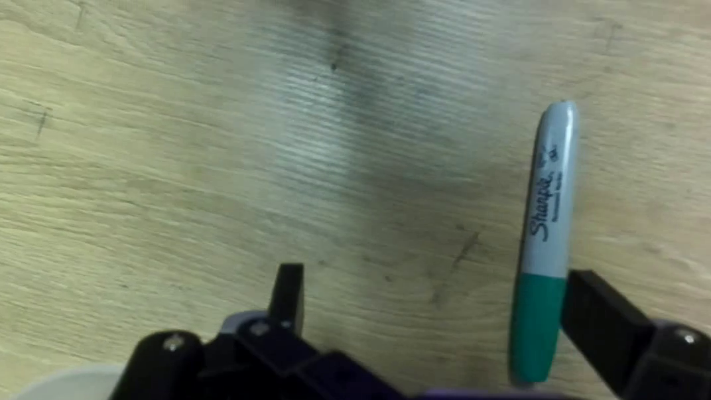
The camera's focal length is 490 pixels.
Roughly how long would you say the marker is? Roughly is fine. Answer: Roughly 0.14 meters
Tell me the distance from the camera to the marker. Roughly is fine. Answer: Roughly 0.23 meters
